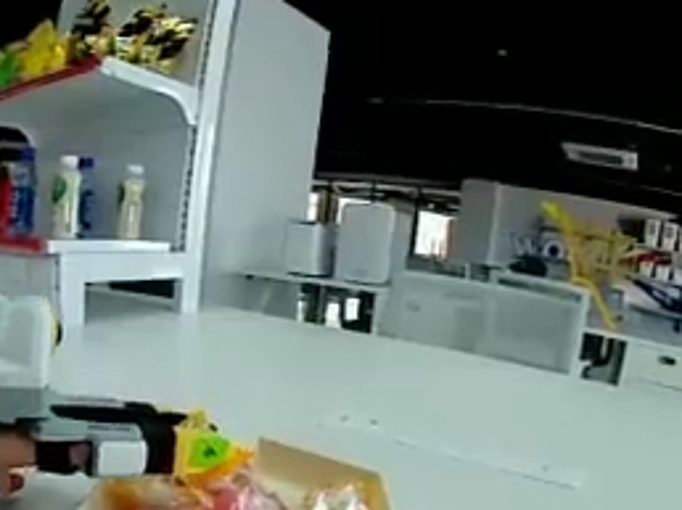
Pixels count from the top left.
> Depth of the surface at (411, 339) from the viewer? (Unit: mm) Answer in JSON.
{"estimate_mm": 1258}
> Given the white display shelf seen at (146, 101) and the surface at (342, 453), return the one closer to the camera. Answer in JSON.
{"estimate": "surface at (342, 453)"}
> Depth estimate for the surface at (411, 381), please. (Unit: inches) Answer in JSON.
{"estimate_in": 33.3}
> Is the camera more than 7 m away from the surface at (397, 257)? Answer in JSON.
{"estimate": false}
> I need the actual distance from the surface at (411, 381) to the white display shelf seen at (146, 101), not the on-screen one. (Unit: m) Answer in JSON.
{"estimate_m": 0.860}
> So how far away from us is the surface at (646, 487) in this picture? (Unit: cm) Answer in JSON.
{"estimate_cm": 48.8}
